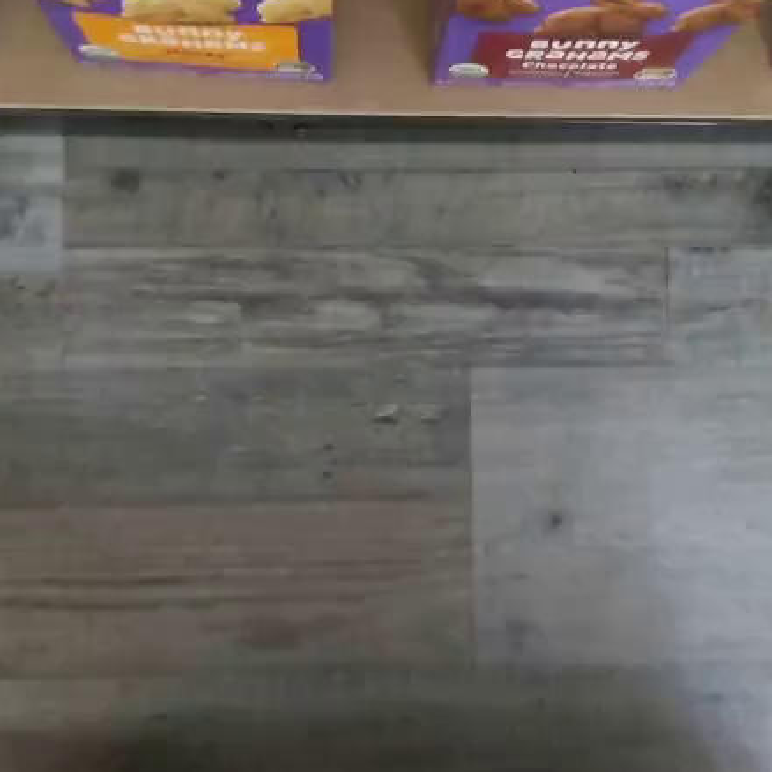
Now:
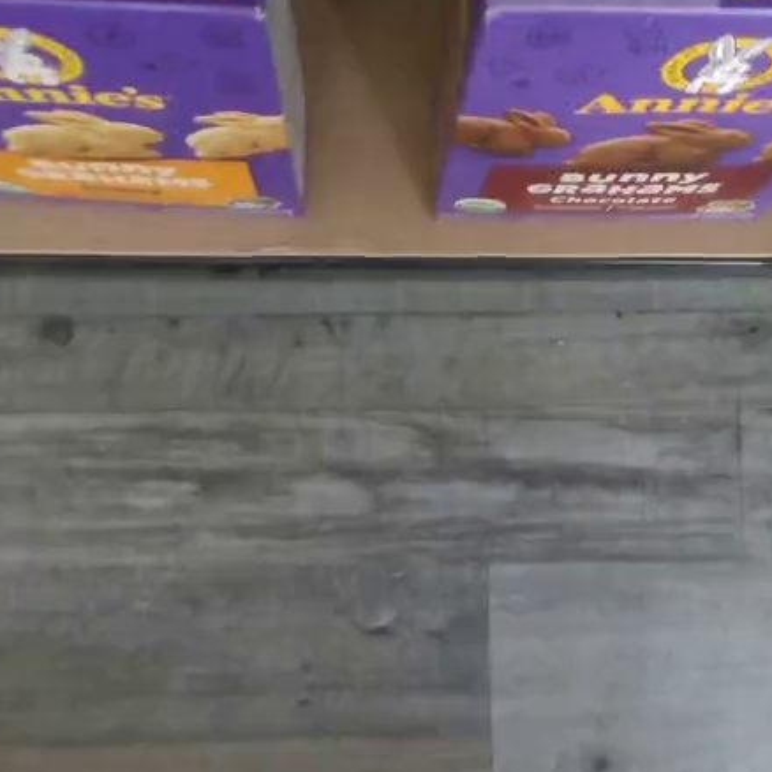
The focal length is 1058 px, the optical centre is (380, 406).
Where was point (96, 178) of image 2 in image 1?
[178, 43]
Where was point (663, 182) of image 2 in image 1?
[606, 49]
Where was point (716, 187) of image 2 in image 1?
[646, 55]
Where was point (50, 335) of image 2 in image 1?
[121, 185]
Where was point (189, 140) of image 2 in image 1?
[259, 7]
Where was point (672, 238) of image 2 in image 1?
[615, 102]
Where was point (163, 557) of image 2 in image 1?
[214, 362]
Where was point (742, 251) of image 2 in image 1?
[669, 113]
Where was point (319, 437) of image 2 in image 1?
[337, 269]
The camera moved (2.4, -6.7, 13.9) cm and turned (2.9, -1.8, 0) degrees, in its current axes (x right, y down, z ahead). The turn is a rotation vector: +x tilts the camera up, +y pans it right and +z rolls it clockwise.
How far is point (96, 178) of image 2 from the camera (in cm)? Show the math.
Same point in image 1: (178, 43)
Lens distortion: small
Without the rotation = (178, 43) rotated by (-2.9, 1.8, 0) degrees = (215, 104)
Disparity in x = 215 - 96 = 119 px
Pixels from centre = 215 - 380 = -165 px
Depth = (focal length · move right - pixels from centre · move ahead) / disparity = (1058 · 2.4 - (-165) · 13.9) / 119 = (2539.2 - (-2293.5)) / 119 = 4832.7 / 119 = 40.6 cm
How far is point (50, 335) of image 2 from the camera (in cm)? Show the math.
Same point in image 1: (121, 185)
Lens distortion: small
Without the rotation = (121, 185) rotated by (-2.9, 1.8, 0) degrees = (158, 242)
Disparity in x = 158 - 50 = 108 px
Pixels from centre = 158 - 380 = -222 px
Depth = (focal length · move right - pixels from centre · move ahead) / disparity = (1058 · 2.4 - (-222) · 13.9) / 108 = (2539.2 - (-3085.8)) / 108 = 5625 / 108 = 52.1 cm
